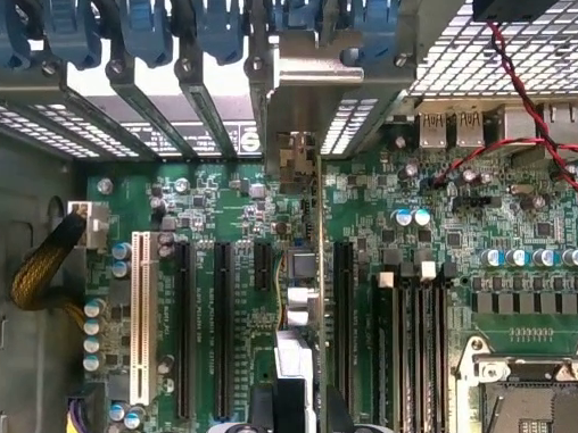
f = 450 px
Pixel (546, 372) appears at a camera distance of 230 mm.
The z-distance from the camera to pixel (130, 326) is 230 mm.
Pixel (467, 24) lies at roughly 141 mm from the camera.
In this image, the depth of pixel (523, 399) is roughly 229 mm.
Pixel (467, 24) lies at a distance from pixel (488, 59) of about 31 mm.
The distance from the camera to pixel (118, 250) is 227 mm.
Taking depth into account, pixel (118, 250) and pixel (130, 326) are 41 mm apart.
